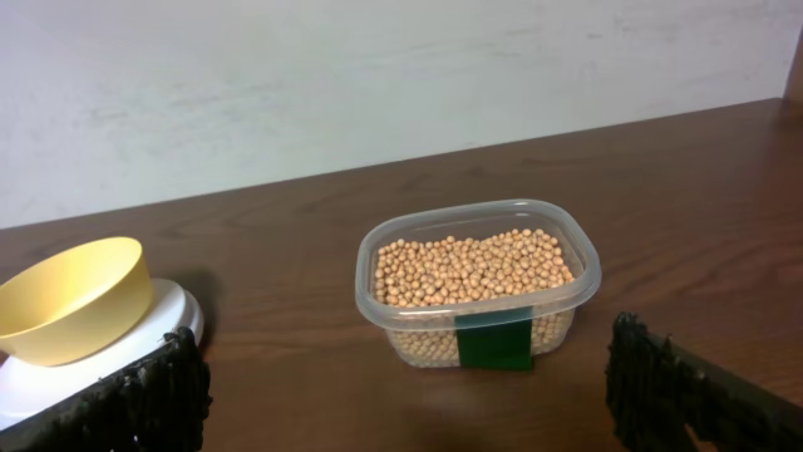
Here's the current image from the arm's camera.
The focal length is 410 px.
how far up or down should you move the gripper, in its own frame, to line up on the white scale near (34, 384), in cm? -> down 15.7
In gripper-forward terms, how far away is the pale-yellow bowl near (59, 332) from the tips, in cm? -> 14.8
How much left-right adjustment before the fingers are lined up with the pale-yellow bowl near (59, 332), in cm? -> left 23.4
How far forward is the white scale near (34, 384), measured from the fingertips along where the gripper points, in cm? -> 14.5
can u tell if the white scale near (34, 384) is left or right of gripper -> left
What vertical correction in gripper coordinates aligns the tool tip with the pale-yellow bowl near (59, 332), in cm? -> down 11.2
